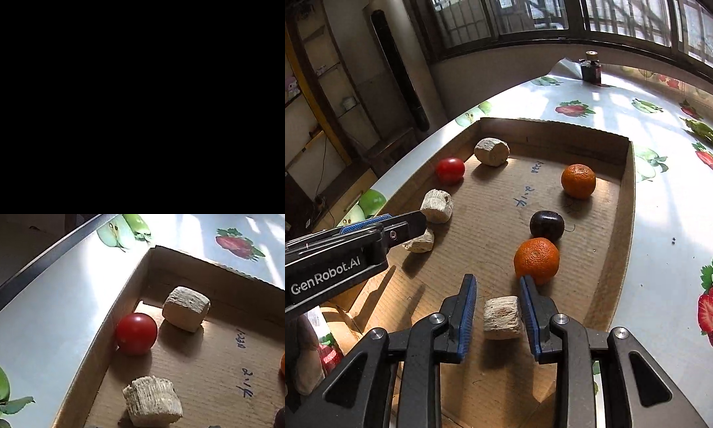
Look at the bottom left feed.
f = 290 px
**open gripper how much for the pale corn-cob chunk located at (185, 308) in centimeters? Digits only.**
3.4

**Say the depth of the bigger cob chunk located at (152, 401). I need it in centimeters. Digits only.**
15.9

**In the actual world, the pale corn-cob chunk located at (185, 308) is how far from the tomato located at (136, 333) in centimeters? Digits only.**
4.7

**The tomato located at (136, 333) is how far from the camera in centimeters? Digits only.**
19.5

